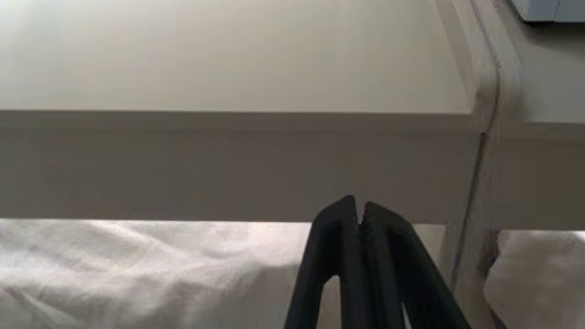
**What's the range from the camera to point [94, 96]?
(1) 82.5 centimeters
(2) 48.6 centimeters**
2

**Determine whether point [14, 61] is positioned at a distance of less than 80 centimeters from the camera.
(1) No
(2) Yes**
2

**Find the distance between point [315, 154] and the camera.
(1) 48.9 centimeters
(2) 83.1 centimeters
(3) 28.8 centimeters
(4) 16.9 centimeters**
1

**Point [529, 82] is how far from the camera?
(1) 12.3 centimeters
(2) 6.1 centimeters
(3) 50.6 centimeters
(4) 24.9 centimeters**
3

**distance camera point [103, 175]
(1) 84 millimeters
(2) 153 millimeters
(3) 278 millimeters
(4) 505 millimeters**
4

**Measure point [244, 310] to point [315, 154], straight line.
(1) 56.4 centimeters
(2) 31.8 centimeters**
2

